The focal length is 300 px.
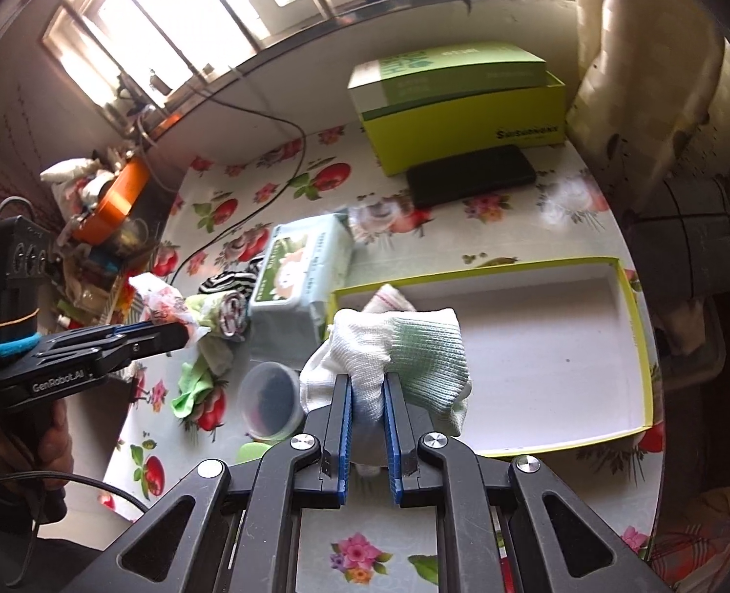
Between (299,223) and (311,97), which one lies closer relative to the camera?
(299,223)

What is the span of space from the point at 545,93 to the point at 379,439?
0.411m

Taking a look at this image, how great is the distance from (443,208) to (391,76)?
17.3 centimetres

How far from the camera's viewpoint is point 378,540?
20.1 cm

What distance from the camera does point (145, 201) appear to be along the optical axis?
1.948 ft

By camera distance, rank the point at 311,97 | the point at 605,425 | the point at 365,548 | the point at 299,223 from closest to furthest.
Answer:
the point at 605,425, the point at 365,548, the point at 299,223, the point at 311,97

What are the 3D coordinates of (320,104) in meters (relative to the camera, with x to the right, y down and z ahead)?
(-0.082, -0.359, 0.475)

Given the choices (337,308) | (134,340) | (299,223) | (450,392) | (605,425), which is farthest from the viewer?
(299,223)

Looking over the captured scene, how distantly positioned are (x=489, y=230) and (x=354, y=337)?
24.8 centimetres

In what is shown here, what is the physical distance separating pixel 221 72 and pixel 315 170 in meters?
0.291

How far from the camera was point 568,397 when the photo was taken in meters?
0.197

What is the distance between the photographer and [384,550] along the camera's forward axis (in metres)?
0.194

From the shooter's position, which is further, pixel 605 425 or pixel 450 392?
pixel 605 425

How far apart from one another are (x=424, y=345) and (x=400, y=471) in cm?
5.4

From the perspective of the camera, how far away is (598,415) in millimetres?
178

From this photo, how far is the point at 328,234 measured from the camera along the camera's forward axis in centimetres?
30.8

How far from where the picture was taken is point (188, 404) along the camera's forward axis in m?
0.321

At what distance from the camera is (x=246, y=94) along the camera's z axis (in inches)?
17.68

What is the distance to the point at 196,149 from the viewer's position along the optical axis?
0.559 meters

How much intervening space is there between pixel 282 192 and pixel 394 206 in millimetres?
230

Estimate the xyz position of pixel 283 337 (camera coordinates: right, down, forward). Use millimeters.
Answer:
(-80, 41, 287)

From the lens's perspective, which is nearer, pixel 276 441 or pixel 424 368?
pixel 424 368

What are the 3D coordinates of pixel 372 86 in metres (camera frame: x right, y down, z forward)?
(0.009, -0.244, 0.287)
